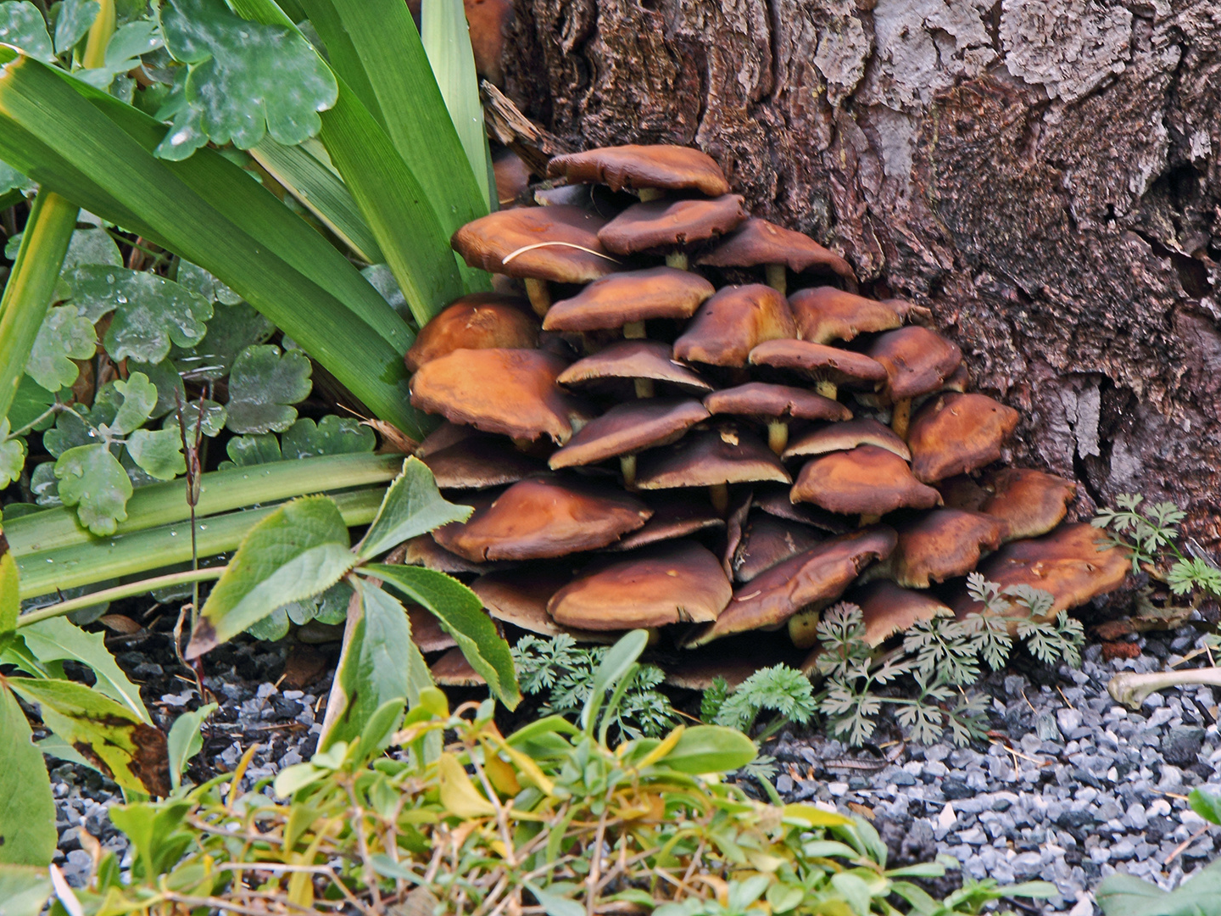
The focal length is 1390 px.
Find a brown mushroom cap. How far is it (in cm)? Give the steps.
Location: (799, 583)
Endpoints: (686, 645), (893, 532)
Span in the image = √((893 − 686)² + (645 − 532)²) = 236 px
Actual span ≈ 6.4 cm
Depth = focal length × actual span ÷ span in the image = 1390 × 6.4 ÷ 236 = 37.7 cm
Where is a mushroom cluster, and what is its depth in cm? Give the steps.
Location: (710, 431)
Endpoints: (422, 332), (1121, 572)
Span in the image = √((1121 − 422)² + (572 − 332)²) = 739 px
Actual span ≈ 21.3 cm
Depth = focal length × actual span ÷ span in the image = 1390 × 21.3 ÷ 739 = 40.1 cm
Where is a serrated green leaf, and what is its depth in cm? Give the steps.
Location: (276, 569)
Endpoints: (188, 647), (340, 512)
Span in the image = √((340 − 188)² + (647 − 512)²) = 203 px
Actual span ≈ 4.4 cm
Depth = focal length × actual span ÷ span in the image = 1390 × 4.4 ÷ 203 = 30.1 cm
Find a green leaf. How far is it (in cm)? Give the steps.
Location: (19, 790)
Endpoints: (4, 678), (29, 864)
Span in the image = √((29 − 4)² + (864 − 678)²) = 188 px
Actual span ≈ 4.1 cm
Depth = focal length × actual span ÷ span in the image = 1390 × 4.1 ÷ 188 = 30.3 cm
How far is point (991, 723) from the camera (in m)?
0.388
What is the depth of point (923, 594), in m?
0.397
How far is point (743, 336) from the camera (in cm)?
39.2
